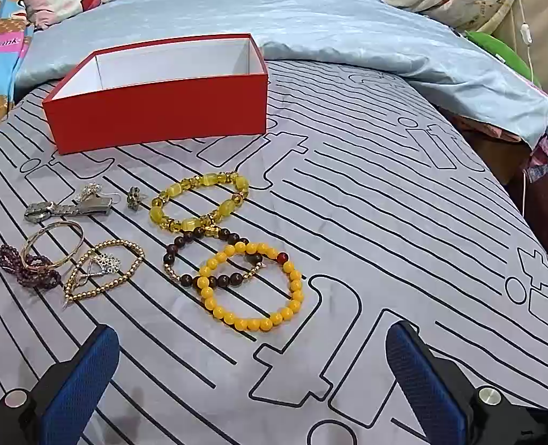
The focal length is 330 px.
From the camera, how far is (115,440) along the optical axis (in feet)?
0.429

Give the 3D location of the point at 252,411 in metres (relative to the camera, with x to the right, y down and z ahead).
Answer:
(-0.010, 0.098, 0.152)

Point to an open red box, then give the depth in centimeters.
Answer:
[158,104], 28.6 centimeters

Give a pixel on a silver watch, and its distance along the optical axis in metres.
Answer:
(67, 208), 0.246 metres

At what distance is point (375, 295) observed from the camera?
20.8 centimetres

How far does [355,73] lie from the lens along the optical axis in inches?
19.34

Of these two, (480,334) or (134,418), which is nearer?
(134,418)

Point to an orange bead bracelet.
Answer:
(251, 285)

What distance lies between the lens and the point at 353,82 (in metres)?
0.452

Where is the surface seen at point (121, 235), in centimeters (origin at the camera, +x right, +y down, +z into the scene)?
(-11.5, 0.9, 23.2)

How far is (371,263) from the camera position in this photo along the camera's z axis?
0.226m

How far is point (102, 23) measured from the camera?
0.629 meters

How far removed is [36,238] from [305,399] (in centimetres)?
23.6

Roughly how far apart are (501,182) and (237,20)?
0.722 m

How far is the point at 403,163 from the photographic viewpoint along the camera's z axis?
31.1cm

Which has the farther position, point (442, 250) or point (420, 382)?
point (442, 250)

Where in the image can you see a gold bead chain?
(104, 275)

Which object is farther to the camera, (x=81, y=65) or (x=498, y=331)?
(x=81, y=65)

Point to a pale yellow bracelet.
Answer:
(197, 202)

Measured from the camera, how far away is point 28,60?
0.471m

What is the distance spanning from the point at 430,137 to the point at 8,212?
0.458 metres

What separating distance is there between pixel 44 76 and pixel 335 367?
24.12 inches
